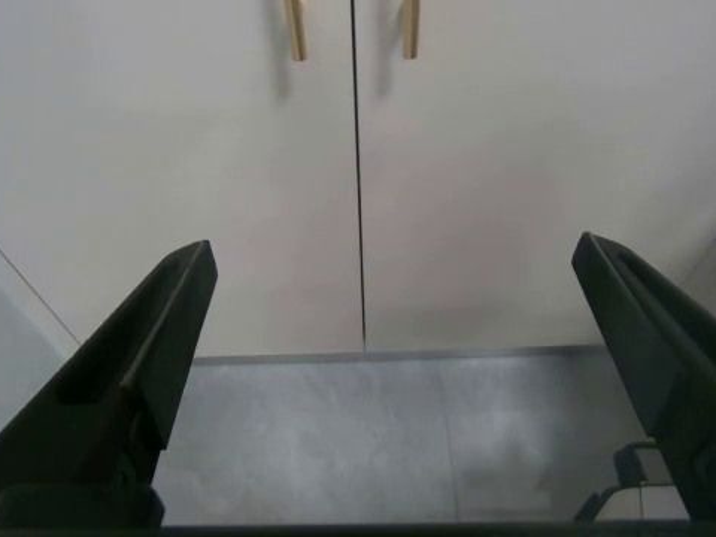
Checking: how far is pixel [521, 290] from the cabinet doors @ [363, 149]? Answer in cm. 29.8 cm
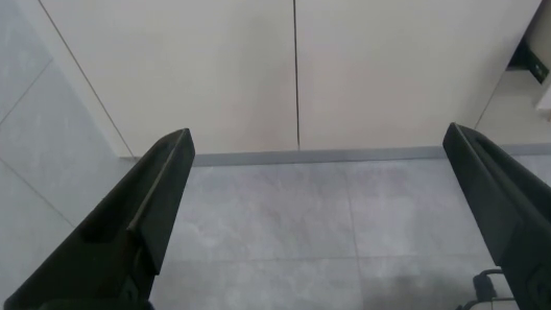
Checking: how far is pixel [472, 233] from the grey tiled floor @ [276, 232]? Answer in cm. 47.9 cm
